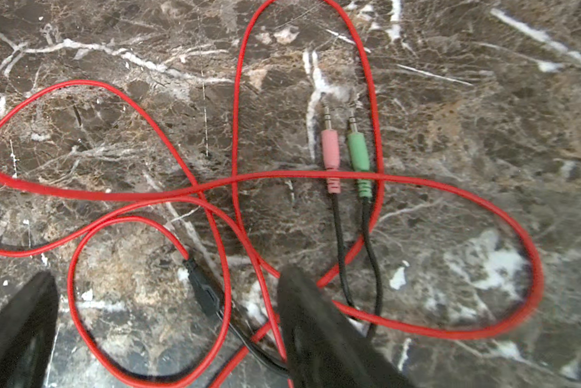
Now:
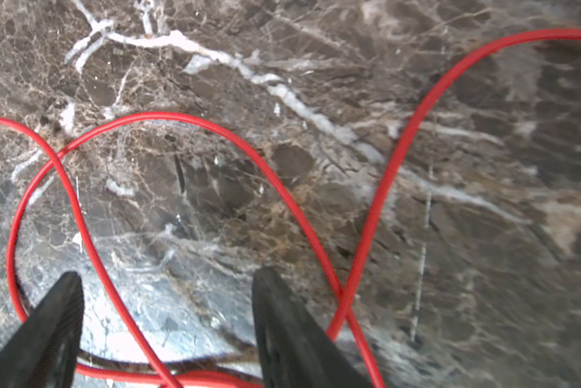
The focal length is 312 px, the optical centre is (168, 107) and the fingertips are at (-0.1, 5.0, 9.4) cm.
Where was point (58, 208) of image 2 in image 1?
out of view
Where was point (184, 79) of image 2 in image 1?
[74, 63]
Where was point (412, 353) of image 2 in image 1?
[208, 162]
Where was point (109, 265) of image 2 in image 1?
[38, 185]
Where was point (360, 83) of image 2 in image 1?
[165, 41]
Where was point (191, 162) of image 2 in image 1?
[83, 107]
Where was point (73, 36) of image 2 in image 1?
[1, 56]
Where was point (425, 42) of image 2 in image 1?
[190, 16]
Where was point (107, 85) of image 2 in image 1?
[27, 79]
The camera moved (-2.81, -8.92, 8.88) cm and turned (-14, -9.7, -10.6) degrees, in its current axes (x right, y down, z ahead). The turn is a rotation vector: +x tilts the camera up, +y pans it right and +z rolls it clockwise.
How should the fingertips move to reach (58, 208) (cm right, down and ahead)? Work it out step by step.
Match in image 1: out of view, so can't triangulate
Estimated depth ≈ 16.2 cm
Right of the camera ≈ -5.7 cm
Down from the camera ≈ 4.9 cm
Offset = (right, down, depth) − fingertips = (-5.7, 4.9, 16.2) − (-0.1, 5.0, 9.4) = (-5.6, -0.1, 6.8) cm
Would closing now pinch that exact spot? no
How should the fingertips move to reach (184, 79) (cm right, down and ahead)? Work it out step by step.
Match in image 1: (74, 63)
Lens distortion: small
Corrected for the turn = (74, 63) rotated by (14, 9.7, 10.6) degrees = (142, -29)
Parallax in y = -29 − 79 = -108 px
Pixels from centre = -29 − 107 = -136 px
Depth = (focal length × move down − pixels from centre × move ahead) ÷ parallax = (312 × (-8.92) − (-136) × 8.88) ÷ (-108) = (-2783.04 − (-1207.68)) ÷ (-108) = -1575.36 ÷ (-108) = 14.6 cm
Right of the camera = (x − centre x) × depth ÷ focal length = (184 − 168) × 14.6 ÷ 312 = 0.7 cm
Down from the camera = (y − centre y) × depth ÷ focal length = (79 − 107) × 14.6 ÷ 312 = -1.3 cm
Offset = (right, down, depth) − fingertips = (0.7, -1.3, 14.6) − (-0.1, 5.0, 9.4) = (0.8, -6.3, 5.2) cm
Would closing now pinch that exact spot? no
